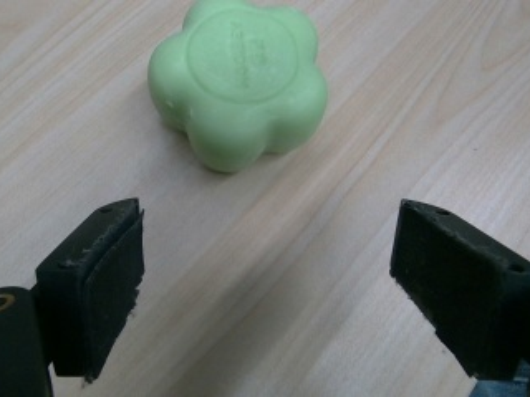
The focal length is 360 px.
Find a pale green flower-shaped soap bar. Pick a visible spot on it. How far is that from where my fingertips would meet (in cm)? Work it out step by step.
Where the fingertips would meet: pixel (269, 219), depth: about 11.2 cm
Pale green flower-shaped soap bar: pixel (237, 86), depth: about 11.7 cm
Ahead = object depth - fingertip depth = 11.7 - 11.2 = 0.5 cm
Right of the fingertips: about -1.0 cm
Down from the fingertips: about -4.3 cm
Straight-line distance = sqrt(ahead^2 + right^2 + down^2) = sqrt(0.5^2 + (-1.0)^2 + (-4.3)^2) = 4.4 cm
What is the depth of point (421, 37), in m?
0.17
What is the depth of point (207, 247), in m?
0.14
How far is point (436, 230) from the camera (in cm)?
7.9
